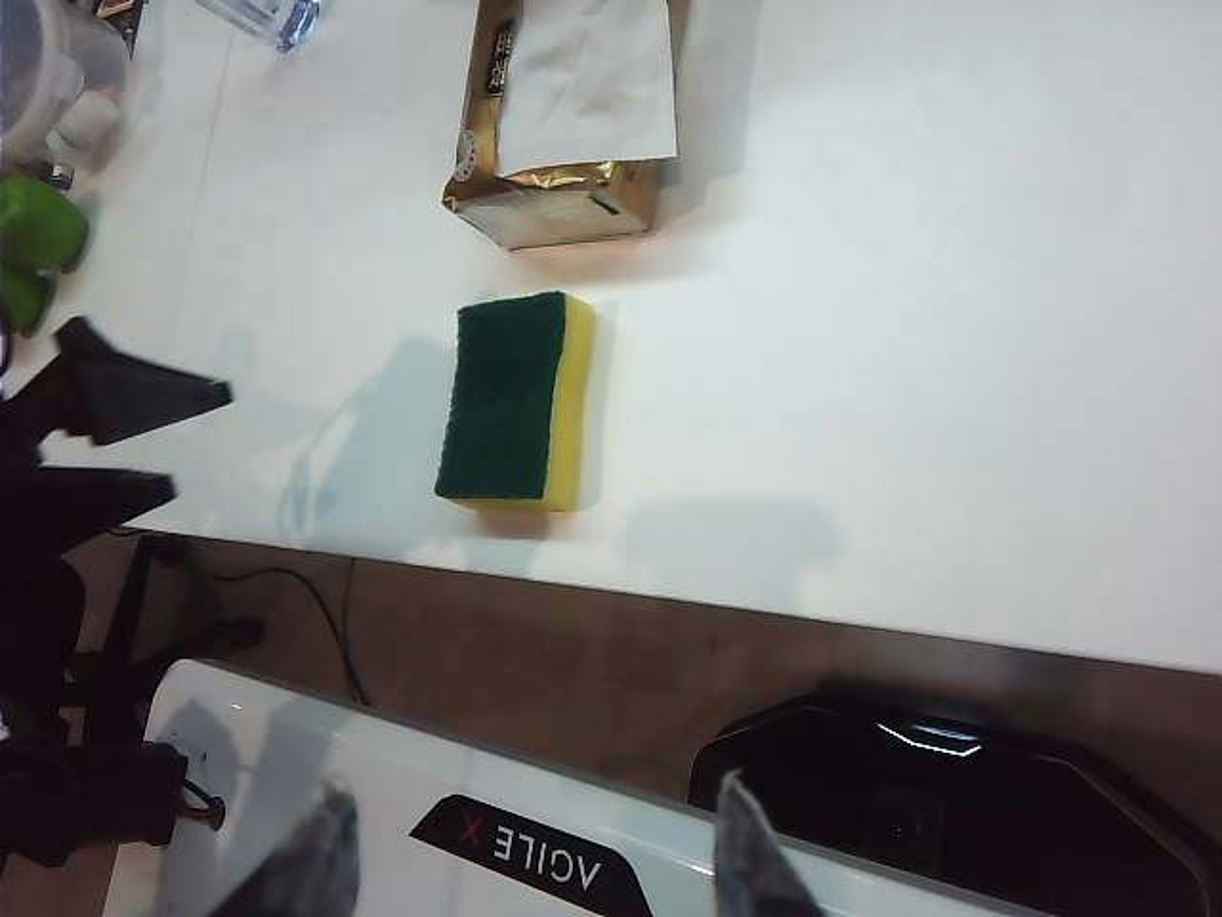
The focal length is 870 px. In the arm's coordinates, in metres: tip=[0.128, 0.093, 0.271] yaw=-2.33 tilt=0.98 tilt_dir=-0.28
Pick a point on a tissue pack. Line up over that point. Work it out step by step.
Tissue pack: at (564, 115)
Spot straight below the gripper: (1184, 723)
Error right in the picture ≈ -0.157 m
Error up in the picture ≈ 0.269 m
Picture right, in the arm's axes = (cos(yaw), sin(yaw)) = (cos(-2.33), sin(-2.33)) = (-0.688, -0.725)
Picture up, in the arm's axes = (-sin(yaw), cos(yaw)) = (0.725, -0.688)
Move = error right * picture right + error up * picture up = -0.157 * (-0.688, -0.725) + 0.269 * (0.725, -0.688) = (0.303, -0.071) m
Goal = tip + move = (0.128, 0.093) + (0.303, -0.071) = (0.431, 0.022) m
Distance to move = sqrt(0.303^2 + (-0.071)^2) = 0.311 m
Lined up already (within 0.02 m)? 0.311 >= 0.02, so no
